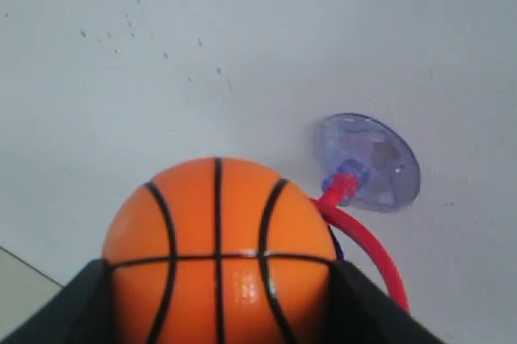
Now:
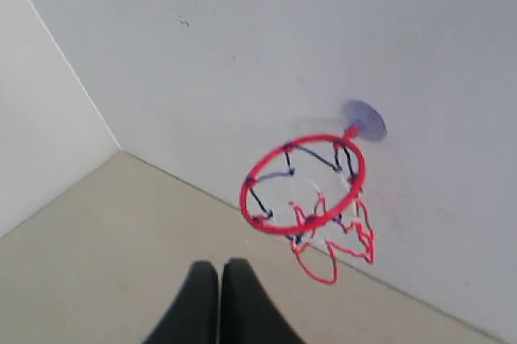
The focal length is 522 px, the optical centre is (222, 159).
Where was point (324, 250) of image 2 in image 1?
out of view
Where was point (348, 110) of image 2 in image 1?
[326, 141]
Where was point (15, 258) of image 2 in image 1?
out of view
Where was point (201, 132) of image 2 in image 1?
[40, 188]
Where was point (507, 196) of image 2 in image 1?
out of view
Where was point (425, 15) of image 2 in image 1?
out of view
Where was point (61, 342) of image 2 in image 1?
out of view
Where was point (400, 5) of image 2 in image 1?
out of view
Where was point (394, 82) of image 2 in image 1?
[482, 57]
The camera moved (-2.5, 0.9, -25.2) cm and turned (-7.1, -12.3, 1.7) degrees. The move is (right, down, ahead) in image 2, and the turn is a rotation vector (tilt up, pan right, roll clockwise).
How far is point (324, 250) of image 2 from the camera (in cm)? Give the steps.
Match in image 1: out of view, so can't triangulate
Depth by eye ≈ 64.1 cm
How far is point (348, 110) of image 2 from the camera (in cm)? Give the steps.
Match in image 1: (326, 141)
Lens distortion: small
Without the rotation = (326, 141) rotated by (7.1, 12.3, -1.7) degrees = (450, 67)
Shift in x = 450 - 348 = 102 px
Pixels from centre = 450 - 222 = 228 px
Depth = (focal length * move right - pixels from centre * move ahead) / shift = (522 * (-2.5) - 228 * (-25.2)) / 102 = (-1305 - (-5745.6)) / 102 = 4440.6 / 102 = 43.5 cm
